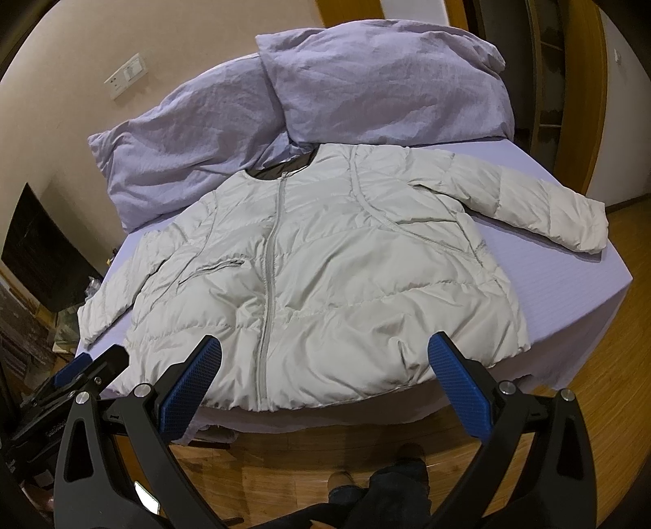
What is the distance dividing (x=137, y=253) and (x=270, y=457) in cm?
92.2

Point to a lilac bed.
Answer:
(569, 280)

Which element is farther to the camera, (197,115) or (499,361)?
(197,115)

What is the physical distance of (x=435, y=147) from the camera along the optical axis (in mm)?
496

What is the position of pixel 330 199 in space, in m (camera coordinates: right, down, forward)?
(0.009, -0.100, 0.391)

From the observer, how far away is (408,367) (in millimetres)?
186

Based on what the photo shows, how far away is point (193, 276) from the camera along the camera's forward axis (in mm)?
340

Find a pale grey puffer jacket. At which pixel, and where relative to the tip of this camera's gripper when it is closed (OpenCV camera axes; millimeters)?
[325,276], offset (-1, -20, 158)

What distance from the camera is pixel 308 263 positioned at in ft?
1.001

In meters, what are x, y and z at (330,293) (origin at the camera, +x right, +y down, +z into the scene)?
(0.006, 0.034, 0.277)

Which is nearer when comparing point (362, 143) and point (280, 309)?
point (280, 309)

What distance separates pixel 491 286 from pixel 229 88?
2.145ft

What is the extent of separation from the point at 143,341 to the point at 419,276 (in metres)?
0.401

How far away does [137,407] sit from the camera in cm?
5.7

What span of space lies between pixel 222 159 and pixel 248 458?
114.6cm

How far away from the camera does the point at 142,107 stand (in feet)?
1.729

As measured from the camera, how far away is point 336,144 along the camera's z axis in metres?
0.540

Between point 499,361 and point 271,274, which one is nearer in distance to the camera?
point 499,361

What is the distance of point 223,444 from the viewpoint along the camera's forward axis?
2.777 feet
